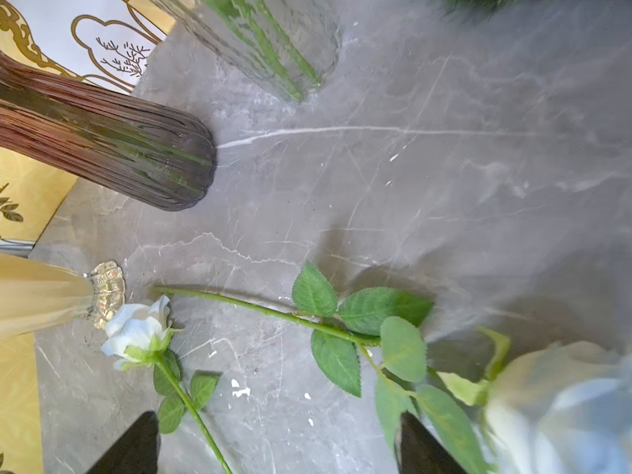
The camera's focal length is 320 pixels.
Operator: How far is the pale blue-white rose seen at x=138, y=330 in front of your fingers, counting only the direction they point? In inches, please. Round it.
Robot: Around 8 inches forward.
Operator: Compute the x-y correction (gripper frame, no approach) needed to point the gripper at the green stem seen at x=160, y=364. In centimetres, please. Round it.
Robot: The alignment correction needed for the green stem seen at x=160, y=364 in the gripper's frame is 12 centimetres to the left and 18 centimetres down.
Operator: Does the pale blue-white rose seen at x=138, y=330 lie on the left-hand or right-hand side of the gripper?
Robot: Looks like left.
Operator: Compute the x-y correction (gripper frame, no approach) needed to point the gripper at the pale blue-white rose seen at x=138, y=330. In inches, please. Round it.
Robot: The alignment correction needed for the pale blue-white rose seen at x=138, y=330 in the gripper frame is 6 inches to the left and 5 inches down.
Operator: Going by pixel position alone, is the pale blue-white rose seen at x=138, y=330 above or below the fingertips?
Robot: In the picture, the pale blue-white rose seen at x=138, y=330 is above the fingertips.
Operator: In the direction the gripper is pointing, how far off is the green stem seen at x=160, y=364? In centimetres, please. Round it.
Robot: 20 centimetres.
